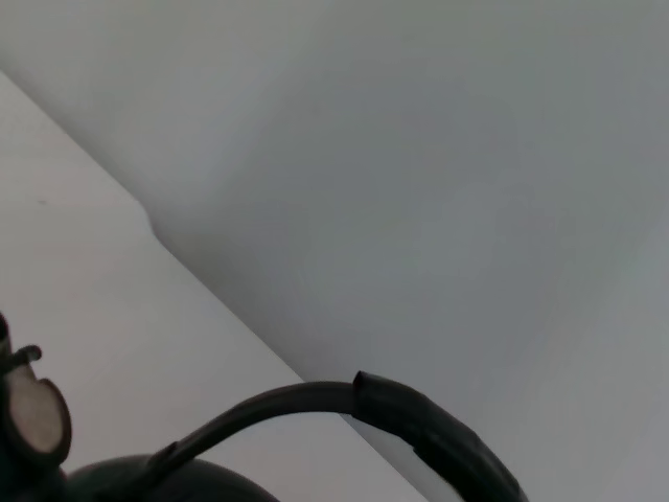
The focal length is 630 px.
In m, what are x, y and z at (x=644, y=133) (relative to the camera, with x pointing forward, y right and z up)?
(0.372, 0.176, 0.069)

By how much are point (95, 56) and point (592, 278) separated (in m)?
0.450

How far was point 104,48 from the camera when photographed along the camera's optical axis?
0.558 metres

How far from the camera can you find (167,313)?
422 millimetres

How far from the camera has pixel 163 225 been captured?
0.535 meters

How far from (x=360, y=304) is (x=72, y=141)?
310 millimetres

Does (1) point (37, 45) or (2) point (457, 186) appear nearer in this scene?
(2) point (457, 186)

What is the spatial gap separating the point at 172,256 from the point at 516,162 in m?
0.265

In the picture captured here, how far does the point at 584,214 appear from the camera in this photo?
15.31 inches

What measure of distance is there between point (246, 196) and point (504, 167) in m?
0.202

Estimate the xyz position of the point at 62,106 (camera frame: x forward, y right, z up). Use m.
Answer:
(0.585, -0.256, 0.134)

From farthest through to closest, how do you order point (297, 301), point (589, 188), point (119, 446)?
1. point (297, 301)
2. point (589, 188)
3. point (119, 446)

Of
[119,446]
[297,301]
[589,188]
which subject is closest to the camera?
[119,446]

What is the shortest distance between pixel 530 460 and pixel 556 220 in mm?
157

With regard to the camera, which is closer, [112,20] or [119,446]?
[119,446]

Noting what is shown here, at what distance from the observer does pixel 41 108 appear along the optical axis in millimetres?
598

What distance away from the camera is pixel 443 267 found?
1.412 feet

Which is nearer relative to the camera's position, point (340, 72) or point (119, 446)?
point (119, 446)

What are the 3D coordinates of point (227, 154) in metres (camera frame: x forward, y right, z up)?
(0.505, -0.091, 0.078)

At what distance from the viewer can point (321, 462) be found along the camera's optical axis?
1.242ft

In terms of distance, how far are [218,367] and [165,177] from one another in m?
0.203

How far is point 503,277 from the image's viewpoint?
41.3 cm

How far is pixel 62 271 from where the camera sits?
15.71 inches
